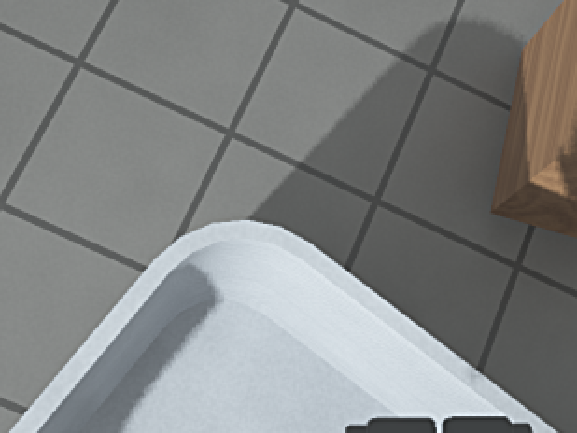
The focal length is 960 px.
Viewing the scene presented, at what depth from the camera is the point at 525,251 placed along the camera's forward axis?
0.729 feet

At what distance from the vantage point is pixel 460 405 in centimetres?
16.7

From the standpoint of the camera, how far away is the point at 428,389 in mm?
171

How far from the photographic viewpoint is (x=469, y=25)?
236mm

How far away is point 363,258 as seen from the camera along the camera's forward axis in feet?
0.709

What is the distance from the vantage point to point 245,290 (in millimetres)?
194

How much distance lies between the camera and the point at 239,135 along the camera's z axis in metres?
0.220
